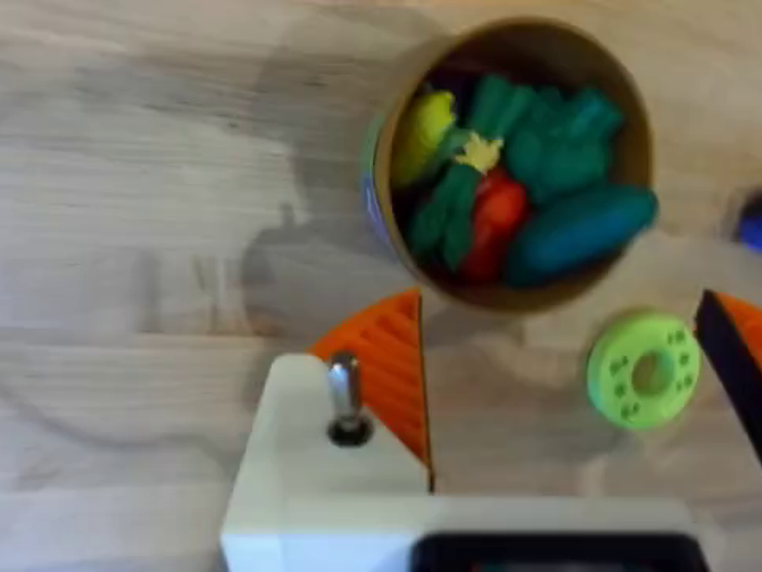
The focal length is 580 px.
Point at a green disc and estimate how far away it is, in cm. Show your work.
Pixel: (643, 366)
Edges: (637, 427), (649, 312)
Size in the image = √((649 − 637)² + (427 − 312)²) = 116 px
Real size ≈ 8.5 cm
Distance from the camera = focal length × real size / size in the image = 580 × 8.5 / 116 = 42.5 cm
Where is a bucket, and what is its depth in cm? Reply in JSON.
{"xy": [537, 48], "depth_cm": 27.1}
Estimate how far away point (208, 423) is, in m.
0.338
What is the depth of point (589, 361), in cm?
41.3
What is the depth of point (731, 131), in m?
0.419
